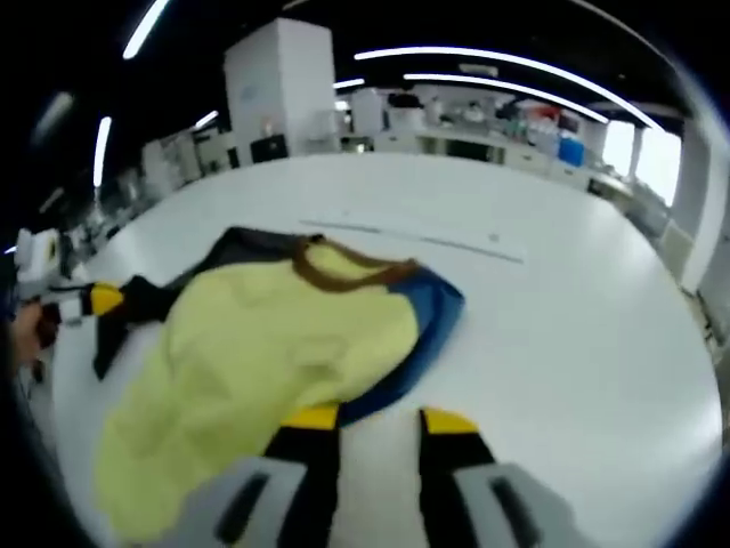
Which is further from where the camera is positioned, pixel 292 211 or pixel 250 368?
pixel 292 211

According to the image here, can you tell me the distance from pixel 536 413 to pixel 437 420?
0.077 m

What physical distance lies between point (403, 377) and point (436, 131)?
2383mm

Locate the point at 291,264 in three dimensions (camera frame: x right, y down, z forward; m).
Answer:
(-0.084, -0.031, 0.229)

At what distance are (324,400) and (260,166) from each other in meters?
1.164

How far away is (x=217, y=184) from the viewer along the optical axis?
796 mm

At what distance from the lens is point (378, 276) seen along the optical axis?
0.200m

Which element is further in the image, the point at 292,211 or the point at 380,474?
the point at 292,211

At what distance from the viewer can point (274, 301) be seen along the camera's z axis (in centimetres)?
19.1

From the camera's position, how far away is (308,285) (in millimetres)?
203

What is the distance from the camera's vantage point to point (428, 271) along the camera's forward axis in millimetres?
197

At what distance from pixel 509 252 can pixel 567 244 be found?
0.126 metres

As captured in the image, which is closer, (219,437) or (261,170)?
(219,437)

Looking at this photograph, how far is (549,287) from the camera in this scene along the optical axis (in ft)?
0.637

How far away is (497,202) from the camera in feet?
1.191

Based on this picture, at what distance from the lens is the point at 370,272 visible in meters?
0.210

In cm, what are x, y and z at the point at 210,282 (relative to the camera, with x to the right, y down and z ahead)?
(-17.0, -1.4, 20.5)

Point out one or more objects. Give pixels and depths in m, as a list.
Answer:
- template (416, 238): 0.271 m
